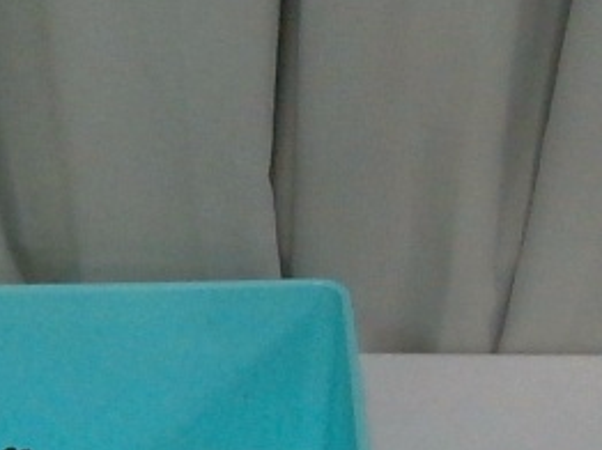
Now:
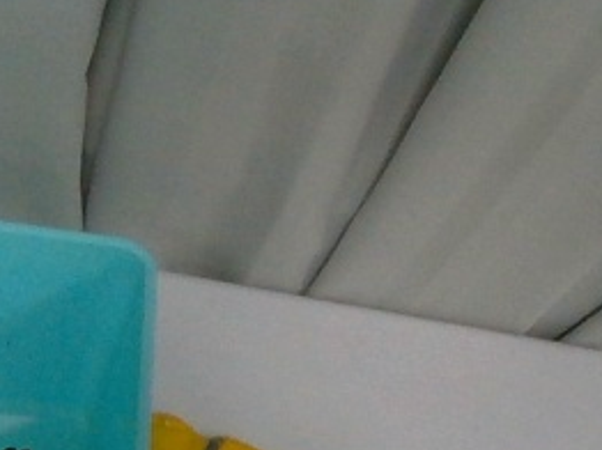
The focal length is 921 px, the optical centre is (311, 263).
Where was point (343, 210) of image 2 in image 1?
[505, 261]
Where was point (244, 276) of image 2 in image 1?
[437, 344]
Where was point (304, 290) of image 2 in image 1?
[493, 348]
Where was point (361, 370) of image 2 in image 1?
[560, 404]
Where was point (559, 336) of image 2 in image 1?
out of view
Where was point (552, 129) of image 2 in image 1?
out of view
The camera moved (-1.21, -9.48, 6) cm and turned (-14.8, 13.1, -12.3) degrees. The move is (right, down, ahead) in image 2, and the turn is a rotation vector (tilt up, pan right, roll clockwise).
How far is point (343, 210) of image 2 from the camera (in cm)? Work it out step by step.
In image 1: (505, 261)
Lens distortion: small
Corrected for the turn = (505, 261) rotated by (14.8, -13.1, 12.3) degrees = (316, 41)
Shift in y = 41 - 210 = -169 px
Pixels from centre = 41 - 263 = -222 px
Depth = (focal length * move down - pixels from centre * move ahead) / shift = (921 * (-9.48) - (-222) * 6) / (-169) = (-8731.08 - (-1332)) / (-169) = -7399.08 / (-169) = 43.8 cm
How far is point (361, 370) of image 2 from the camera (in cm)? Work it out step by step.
In image 1: (560, 404)
Lens distortion: small
Corrected for the turn = (560, 404) rotated by (14.8, -13.1, 12.3) degrees = (334, 190)
Shift in y = 190 - 370 = -180 px
Pixels from centre = 190 - 263 = -73 px
Depth = (focal length * move down - pixels from centre * move ahead) / shift = (921 * (-9.48) - (-73) * 6) / (-180) = (-8731.08 - (-438)) / (-180) = -8293.08 / (-180) = 46.1 cm
